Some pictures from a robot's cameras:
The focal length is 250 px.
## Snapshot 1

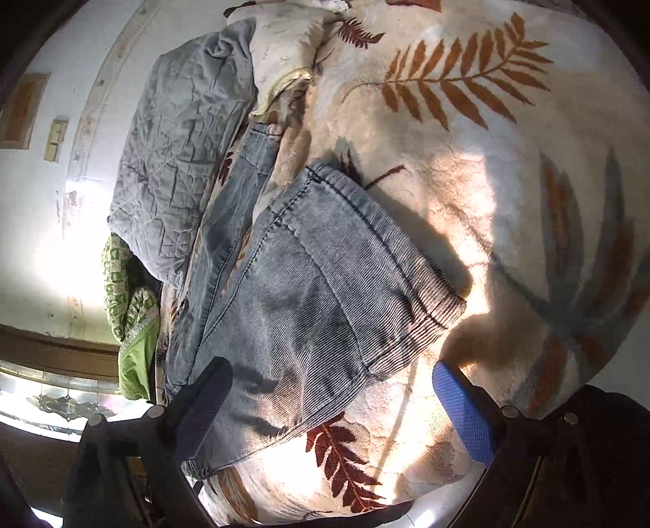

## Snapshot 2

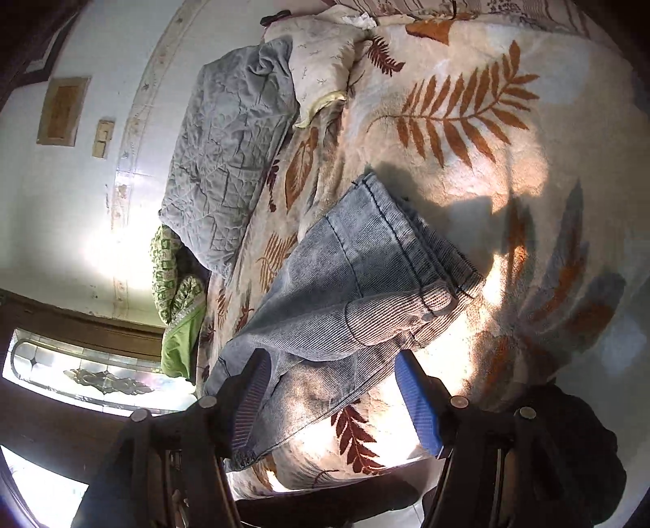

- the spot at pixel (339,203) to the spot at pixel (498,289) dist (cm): 17
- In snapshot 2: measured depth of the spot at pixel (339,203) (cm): 24
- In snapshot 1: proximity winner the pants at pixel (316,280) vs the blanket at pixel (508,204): blanket
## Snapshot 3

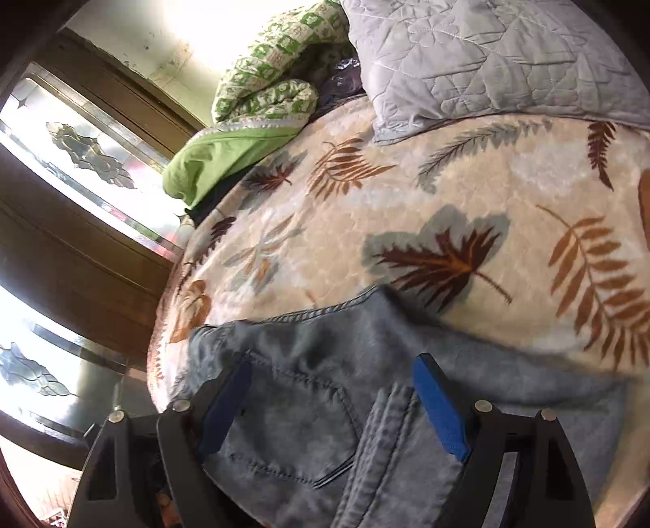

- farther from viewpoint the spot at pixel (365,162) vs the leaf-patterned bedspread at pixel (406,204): spot at pixel (365,162)
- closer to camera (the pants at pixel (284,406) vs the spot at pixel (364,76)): pants at pixel (284,406)
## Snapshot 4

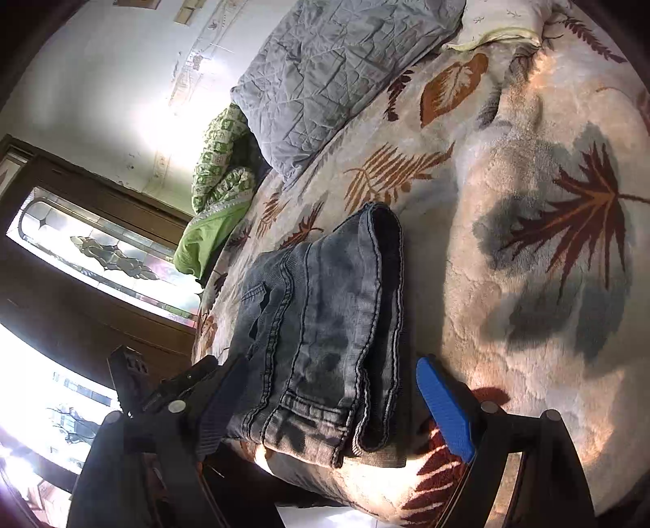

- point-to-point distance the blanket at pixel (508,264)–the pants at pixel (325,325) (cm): 13
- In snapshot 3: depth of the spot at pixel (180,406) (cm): 7
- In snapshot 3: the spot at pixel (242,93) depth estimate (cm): 39
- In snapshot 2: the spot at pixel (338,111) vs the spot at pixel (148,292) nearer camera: spot at pixel (338,111)
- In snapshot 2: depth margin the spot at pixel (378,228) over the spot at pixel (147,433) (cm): 14
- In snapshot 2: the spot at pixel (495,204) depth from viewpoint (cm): 13
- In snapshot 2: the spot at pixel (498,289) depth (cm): 13
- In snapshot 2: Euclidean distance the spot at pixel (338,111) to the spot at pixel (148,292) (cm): 142
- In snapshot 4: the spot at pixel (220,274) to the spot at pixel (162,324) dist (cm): 57
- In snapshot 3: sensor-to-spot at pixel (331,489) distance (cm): 16
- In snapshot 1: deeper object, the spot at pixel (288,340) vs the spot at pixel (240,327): spot at pixel (240,327)
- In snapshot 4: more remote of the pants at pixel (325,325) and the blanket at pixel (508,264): pants
